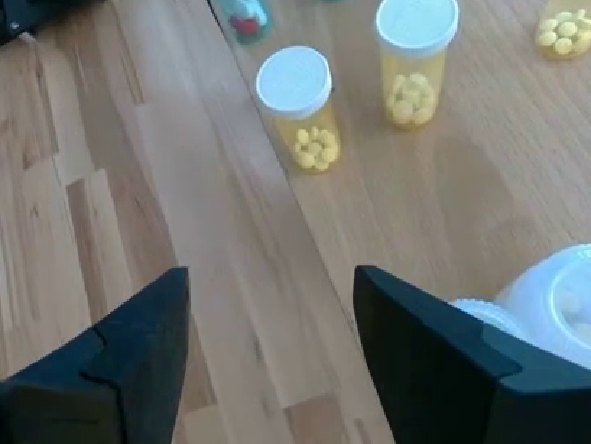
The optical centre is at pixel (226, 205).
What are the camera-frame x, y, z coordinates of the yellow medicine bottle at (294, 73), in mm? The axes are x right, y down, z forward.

[21, -46, 164]

